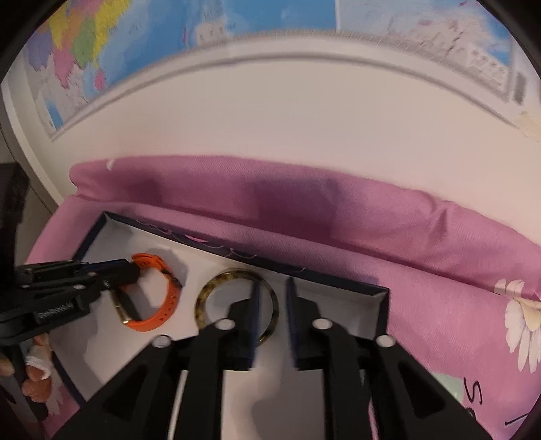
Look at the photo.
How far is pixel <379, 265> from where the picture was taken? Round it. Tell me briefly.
It's roughly 14cm from the lens.
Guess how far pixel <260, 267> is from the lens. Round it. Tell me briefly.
The depth is 14cm.
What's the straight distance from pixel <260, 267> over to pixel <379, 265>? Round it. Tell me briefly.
roughly 9cm
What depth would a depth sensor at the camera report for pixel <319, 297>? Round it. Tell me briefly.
Its depth is about 14cm.
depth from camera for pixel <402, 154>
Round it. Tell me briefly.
Roughly 13cm.
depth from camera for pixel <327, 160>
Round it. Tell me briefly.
Roughly 16cm from the viewpoint.
